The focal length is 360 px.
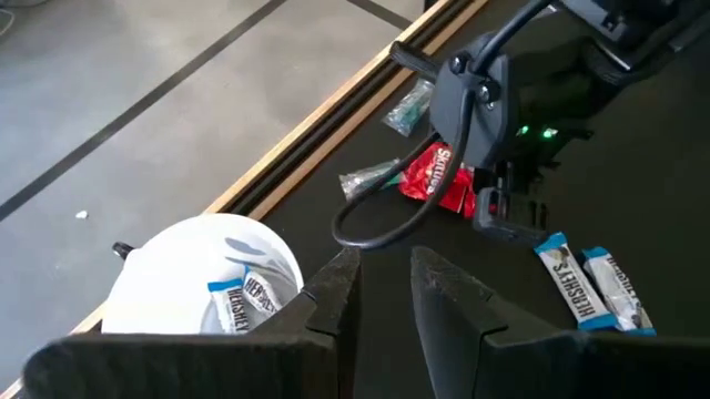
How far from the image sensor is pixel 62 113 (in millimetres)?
1714

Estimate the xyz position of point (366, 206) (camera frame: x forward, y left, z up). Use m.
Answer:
(0.408, -0.011, -0.005)

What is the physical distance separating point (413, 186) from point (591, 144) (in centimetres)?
21.7

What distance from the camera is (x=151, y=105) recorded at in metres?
1.686

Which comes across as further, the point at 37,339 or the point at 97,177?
the point at 97,177

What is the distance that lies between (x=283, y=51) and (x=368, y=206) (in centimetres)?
159.1

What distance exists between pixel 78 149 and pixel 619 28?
79.17 inches

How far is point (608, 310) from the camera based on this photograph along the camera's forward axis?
1.090 ft

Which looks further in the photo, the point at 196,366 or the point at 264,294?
the point at 264,294

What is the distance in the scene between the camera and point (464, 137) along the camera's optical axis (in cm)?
21.0

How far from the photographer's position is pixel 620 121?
1.390 ft

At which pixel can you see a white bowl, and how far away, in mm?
(190, 276), 329 mm

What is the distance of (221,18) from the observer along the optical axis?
1913 millimetres

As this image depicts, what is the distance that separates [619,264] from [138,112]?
191.1 centimetres

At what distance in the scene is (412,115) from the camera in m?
0.443

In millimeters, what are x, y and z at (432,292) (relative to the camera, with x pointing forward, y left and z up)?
(81, -17, -20)

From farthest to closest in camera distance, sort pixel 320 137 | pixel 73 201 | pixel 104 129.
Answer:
pixel 104 129, pixel 73 201, pixel 320 137

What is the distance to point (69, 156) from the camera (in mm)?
1599
